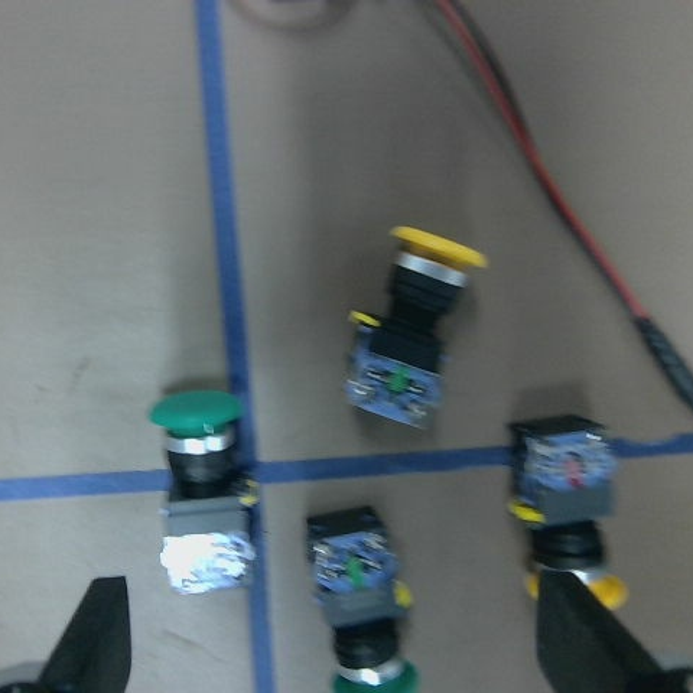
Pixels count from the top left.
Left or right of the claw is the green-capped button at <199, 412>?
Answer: Left
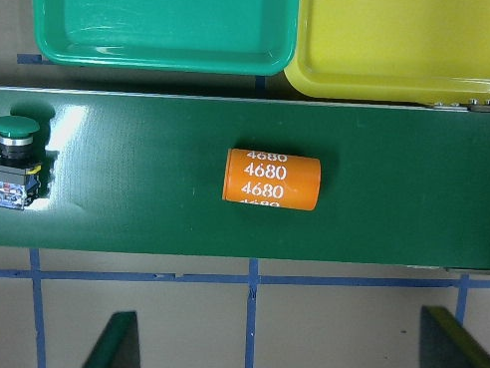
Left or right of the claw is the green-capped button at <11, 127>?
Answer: Left
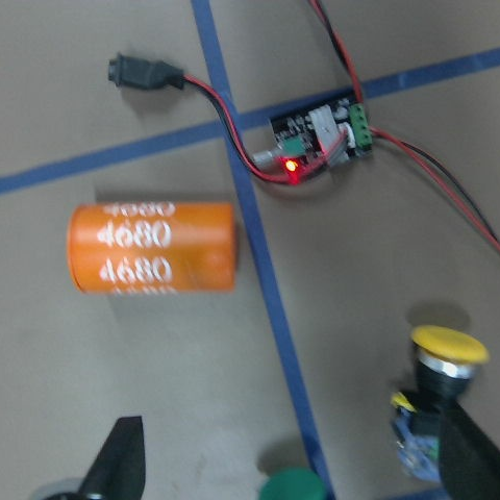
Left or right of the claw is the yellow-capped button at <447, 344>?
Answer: Right
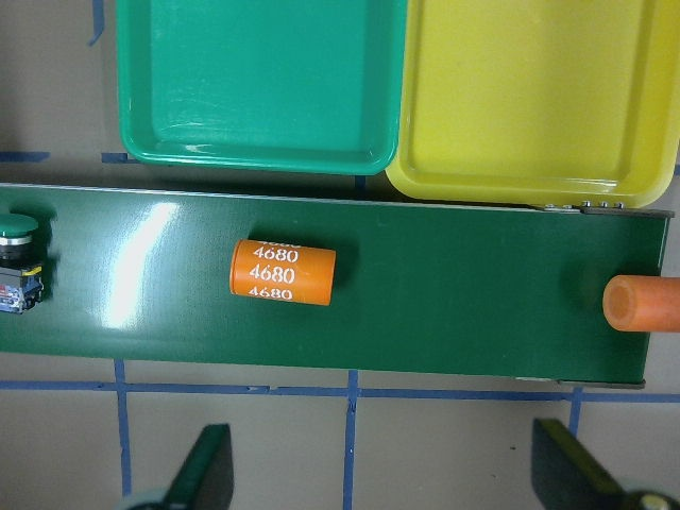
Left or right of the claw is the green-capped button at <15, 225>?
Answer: Left
